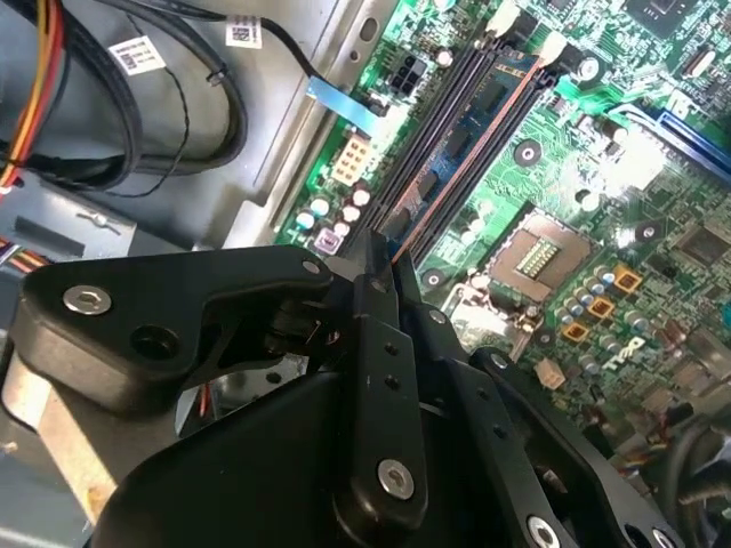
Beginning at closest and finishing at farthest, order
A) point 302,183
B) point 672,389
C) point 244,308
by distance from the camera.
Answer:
point 244,308 < point 302,183 < point 672,389

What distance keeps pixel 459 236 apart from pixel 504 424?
0.14 metres

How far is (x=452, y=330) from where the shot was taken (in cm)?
12.3

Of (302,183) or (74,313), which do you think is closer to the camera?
(74,313)

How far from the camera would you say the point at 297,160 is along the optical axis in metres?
0.21

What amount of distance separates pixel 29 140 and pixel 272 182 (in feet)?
0.32

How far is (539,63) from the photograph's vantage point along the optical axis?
0.545ft

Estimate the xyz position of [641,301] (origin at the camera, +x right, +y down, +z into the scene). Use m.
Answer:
(0.147, 0.015, 0.237)

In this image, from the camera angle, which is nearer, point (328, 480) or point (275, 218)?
point (328, 480)

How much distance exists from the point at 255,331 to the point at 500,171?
0.14 meters

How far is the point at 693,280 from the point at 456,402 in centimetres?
21.0

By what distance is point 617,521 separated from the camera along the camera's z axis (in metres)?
0.08

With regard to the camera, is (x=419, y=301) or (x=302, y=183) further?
(x=302, y=183)

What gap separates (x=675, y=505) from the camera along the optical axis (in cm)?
20.7

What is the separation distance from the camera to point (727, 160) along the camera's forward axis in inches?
7.57

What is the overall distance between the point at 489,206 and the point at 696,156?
8.8 centimetres

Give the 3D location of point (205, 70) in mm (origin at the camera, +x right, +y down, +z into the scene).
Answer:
(-71, -90, 199)

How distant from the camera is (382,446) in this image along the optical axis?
0.07 meters

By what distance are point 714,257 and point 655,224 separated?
0.04m

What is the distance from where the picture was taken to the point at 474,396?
0.09 metres

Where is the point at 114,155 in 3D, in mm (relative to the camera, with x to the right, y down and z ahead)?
(-111, -52, 199)

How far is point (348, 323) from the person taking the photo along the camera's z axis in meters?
0.11

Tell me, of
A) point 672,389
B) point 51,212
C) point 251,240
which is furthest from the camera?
point 672,389
